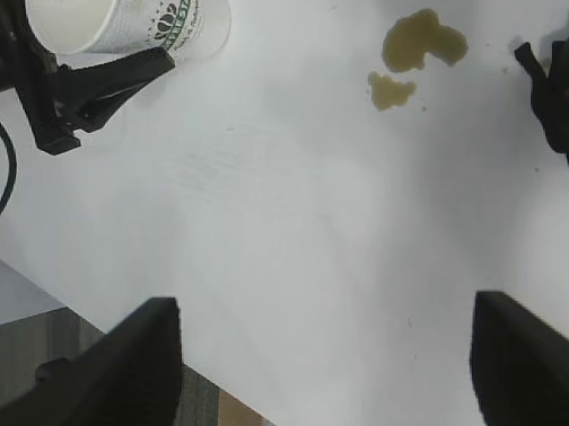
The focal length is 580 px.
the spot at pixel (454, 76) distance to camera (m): 0.320
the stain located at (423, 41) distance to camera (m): 0.329
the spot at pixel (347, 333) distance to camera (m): 0.385
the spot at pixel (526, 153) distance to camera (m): 0.299
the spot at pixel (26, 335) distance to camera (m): 2.418
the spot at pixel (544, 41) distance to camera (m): 0.286
